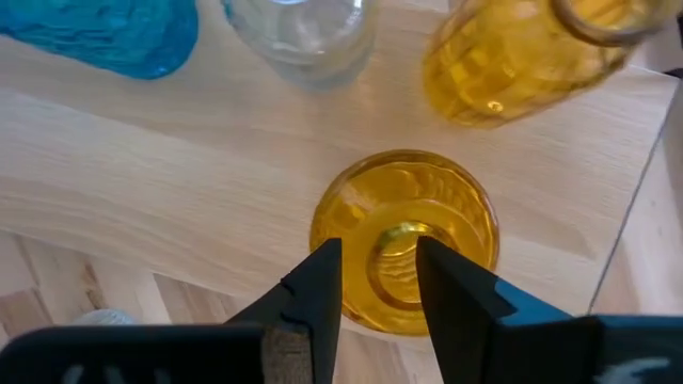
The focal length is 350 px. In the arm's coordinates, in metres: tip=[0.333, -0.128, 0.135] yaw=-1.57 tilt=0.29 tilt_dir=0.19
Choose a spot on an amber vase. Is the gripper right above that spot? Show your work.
Amber vase: pixel (404, 237)
Going straight down, the gripper lands at: (381, 247)
Gap right in the image: about 0.007 m
Gap up in the image: about 0.003 m
Image right, in the arm's axes = (cos(yaw), sin(yaw)) = (cos(-1.57), sin(-1.57)) = (0.001, -1.000)
Image up, in the arm's axes = (-sin(yaw), cos(yaw)) = (1.000, 0.001)
Move = gap right * image right + gap up * image up = 0.007 * (0.001, -1.000) + 0.003 * (1.000, 0.001) = (0.003, -0.007) m
Goal = tip + move = (0.333, -0.128) + (0.003, -0.007) = (0.336, -0.135) m
Distance to move = sqrt(0.003^2 + (-0.007)^2) = 0.008 m
Lined up (within 0.02 m)? 0.008 < 0.02, so yes
